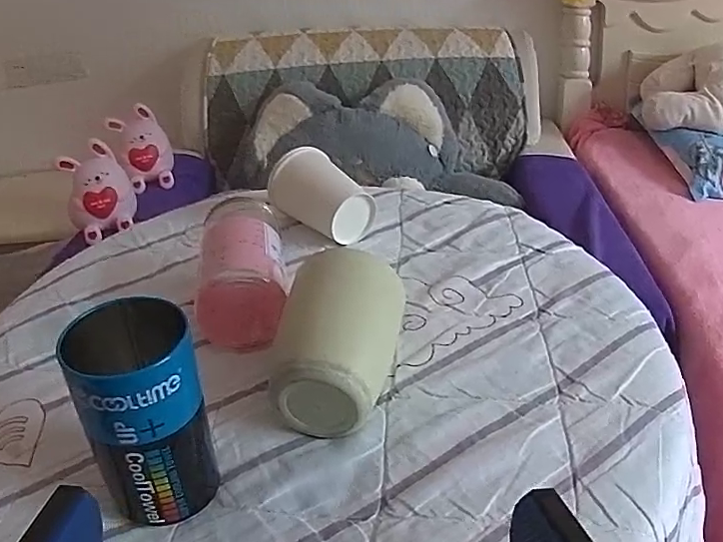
Prompt: Would lifting the blue can-shaped cup at (156,478) straight up in the picture leave it on the right side of the image? Answer in JSON.
Response: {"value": "no"}

Prompt: Would a camera move just long enough to touch the white cup at (312,190) be too short to touch the blue can-shaped cup at (156,478)? Answer in JSON.
Response: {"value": "no"}

Prompt: If the white cup at (312,190) is tapped gently on its right side as the camera sees it, so it shifts a bit, are the blue can-shaped cup at (156,478) and the white cup at (312,190) further apart or closer together afterwards? Answer in JSON.
Response: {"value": "closer together"}

